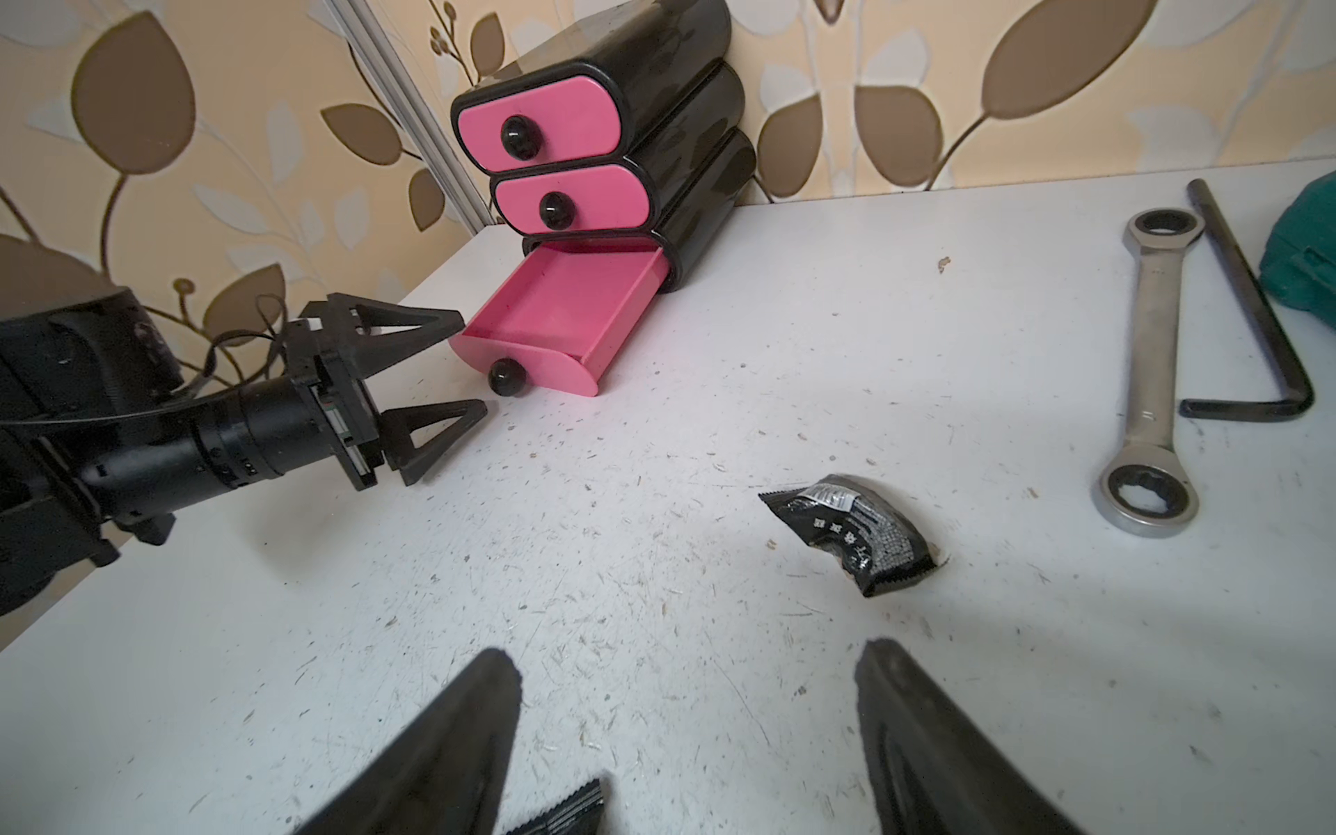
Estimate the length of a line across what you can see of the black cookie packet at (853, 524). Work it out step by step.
True span ≈ 3.6 cm
Edges: (829, 552), (880, 496)
Apparent span = √((880 - 829)² + (552 - 496)²) = 76 px
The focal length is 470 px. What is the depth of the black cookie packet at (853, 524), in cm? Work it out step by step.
Distance from the camera = focal length × true span / apparent span = 470 × 3.6 / 76 = 22.3 cm
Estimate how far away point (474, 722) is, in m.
0.078
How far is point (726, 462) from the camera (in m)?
0.304
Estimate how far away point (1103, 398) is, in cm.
25.2
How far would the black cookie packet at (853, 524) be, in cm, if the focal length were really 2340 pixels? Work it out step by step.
Distance from the camera = focal length × true span / apparent span = 2340 × 3.6 / 76 = 110.8 cm
